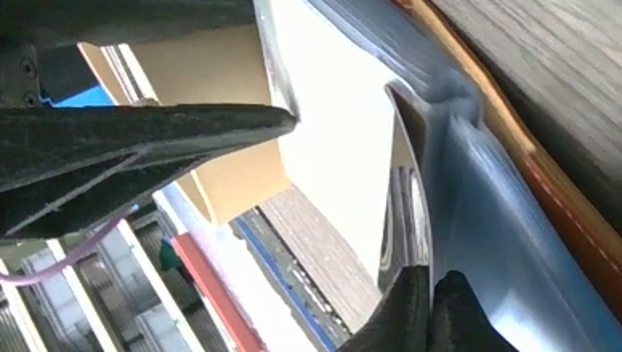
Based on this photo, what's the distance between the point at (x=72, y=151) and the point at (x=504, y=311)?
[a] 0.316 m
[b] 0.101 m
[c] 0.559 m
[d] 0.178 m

[b]

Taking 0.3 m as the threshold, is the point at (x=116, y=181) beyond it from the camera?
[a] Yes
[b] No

[b]

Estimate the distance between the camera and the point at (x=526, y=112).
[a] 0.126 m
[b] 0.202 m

[a]

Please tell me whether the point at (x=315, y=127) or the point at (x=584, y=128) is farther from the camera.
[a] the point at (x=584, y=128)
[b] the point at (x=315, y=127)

[b]

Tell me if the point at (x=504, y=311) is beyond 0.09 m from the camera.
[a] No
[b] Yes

[b]

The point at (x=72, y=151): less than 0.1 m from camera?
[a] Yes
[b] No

[b]

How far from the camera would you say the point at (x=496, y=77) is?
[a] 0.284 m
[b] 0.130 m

[b]

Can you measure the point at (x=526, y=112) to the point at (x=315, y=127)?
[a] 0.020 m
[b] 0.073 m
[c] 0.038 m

[b]

